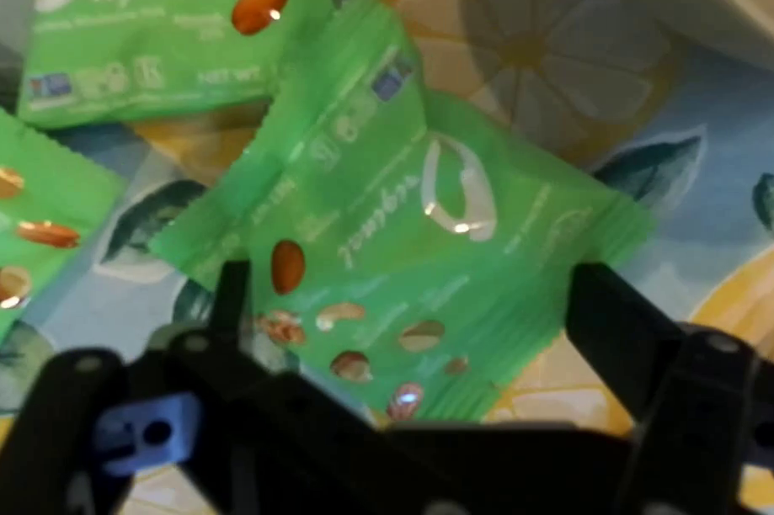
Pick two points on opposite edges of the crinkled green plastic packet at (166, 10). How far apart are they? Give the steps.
Physical size ≈ 6.8 cm
Edge pixels: (36, 18), (330, 0)
Size in the image = √((330 - 36)² + (18 - 0)²) = 295 px
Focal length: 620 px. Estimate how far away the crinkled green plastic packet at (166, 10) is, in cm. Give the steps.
Distance from the camera = focal length × physical size / size in the image = 620 × 6.8 / 295 = 14.3 cm
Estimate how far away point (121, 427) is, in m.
0.110
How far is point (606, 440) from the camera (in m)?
0.094
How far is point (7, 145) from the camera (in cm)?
14.9
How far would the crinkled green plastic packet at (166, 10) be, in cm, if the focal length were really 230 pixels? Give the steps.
Distance from the camera = focal length × physical size / size in the image = 230 × 6.8 / 295 = 5.3 cm
